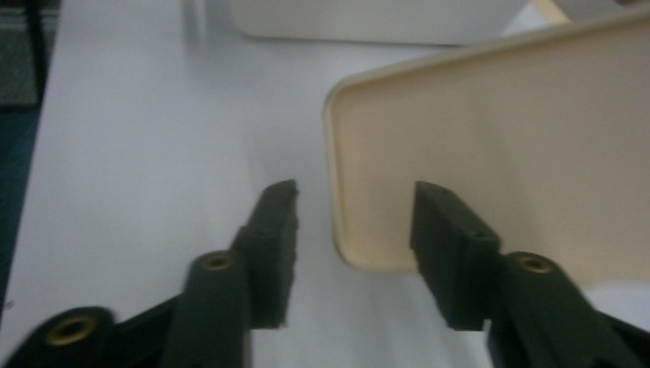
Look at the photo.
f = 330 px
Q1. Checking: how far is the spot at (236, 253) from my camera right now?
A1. 0.071 meters or so.

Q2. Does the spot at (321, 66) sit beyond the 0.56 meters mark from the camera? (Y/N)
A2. N

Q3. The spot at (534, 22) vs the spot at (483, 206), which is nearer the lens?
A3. The spot at (483, 206) is the nearer one.

